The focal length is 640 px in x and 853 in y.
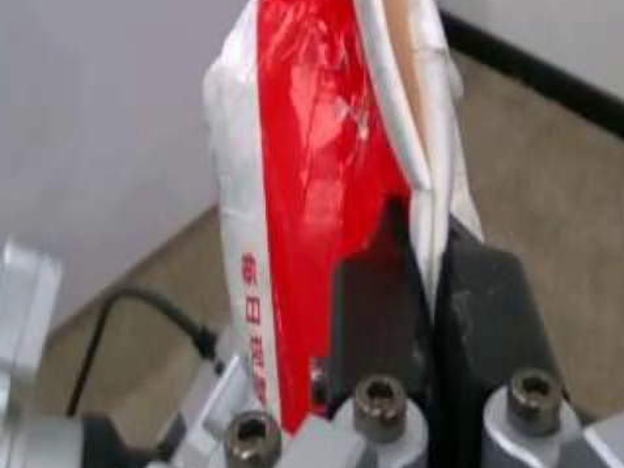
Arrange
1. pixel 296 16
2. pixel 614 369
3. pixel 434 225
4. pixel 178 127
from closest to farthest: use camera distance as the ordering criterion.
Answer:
pixel 434 225 → pixel 296 16 → pixel 614 369 → pixel 178 127

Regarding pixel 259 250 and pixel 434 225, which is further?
pixel 259 250

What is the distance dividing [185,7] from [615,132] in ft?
2.27

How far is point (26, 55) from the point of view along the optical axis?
29.92 inches

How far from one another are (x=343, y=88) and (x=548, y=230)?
2.757 feet

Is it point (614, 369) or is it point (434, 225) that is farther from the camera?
point (614, 369)

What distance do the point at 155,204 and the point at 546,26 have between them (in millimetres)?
678

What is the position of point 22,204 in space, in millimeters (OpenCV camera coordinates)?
(-354, -27, 810)

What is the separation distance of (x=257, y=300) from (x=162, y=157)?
794 mm

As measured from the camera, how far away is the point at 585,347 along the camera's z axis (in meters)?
0.78

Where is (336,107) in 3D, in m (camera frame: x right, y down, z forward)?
(0.006, -0.021, 0.144)

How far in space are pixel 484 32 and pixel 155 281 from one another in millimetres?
684

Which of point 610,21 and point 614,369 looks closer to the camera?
point 614,369

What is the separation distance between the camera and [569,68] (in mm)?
1051

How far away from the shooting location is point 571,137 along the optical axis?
102.6cm

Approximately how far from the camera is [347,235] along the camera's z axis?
14.5cm

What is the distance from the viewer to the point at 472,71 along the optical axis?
3.866 ft

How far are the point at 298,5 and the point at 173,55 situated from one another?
0.77m

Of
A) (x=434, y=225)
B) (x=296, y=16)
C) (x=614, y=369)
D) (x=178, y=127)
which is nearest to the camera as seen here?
(x=434, y=225)

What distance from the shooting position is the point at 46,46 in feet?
2.53

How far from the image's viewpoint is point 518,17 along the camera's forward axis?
1.10 metres

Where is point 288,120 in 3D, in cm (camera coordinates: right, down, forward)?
(-0.5, -2.0, 15.0)

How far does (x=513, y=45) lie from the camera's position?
3.700ft
